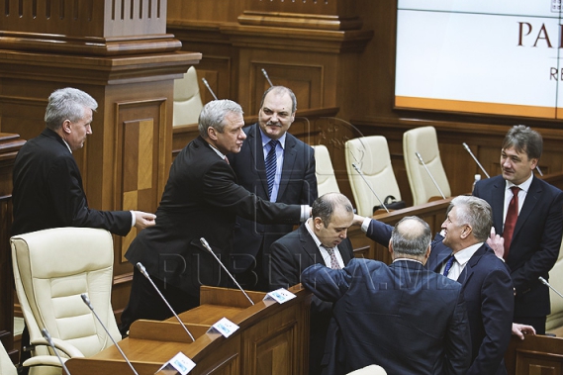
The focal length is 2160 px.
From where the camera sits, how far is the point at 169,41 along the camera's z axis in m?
11.0

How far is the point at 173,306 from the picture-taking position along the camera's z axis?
28.0 feet

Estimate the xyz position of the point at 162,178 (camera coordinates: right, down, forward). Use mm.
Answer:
(-606, -45, 11018)

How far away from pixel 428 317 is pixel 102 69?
317cm

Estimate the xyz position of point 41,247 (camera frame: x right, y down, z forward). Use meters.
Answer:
(-0.88, 0.22, 7.88)

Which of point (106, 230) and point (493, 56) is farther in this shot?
point (493, 56)

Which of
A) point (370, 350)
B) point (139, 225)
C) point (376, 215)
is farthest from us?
point (376, 215)

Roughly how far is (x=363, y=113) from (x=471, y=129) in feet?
3.72

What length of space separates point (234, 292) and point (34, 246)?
77 centimetres

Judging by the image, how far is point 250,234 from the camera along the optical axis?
29.4ft

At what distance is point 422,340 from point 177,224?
1.45 meters

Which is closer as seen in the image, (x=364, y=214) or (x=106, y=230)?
(x=106, y=230)

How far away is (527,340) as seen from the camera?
851cm

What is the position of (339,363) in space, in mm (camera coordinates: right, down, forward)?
(203, 614, 7513)

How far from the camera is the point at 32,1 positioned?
34.1 feet

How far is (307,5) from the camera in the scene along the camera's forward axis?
51.3 ft

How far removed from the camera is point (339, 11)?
15662 millimetres

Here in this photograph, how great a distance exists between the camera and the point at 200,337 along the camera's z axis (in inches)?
260

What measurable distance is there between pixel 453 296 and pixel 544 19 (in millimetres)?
8370

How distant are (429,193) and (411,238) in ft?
23.9

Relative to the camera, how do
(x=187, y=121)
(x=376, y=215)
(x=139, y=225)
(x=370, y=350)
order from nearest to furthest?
(x=370, y=350) → (x=139, y=225) → (x=376, y=215) → (x=187, y=121)

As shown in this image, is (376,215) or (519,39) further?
(519,39)

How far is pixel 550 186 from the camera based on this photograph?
370 inches
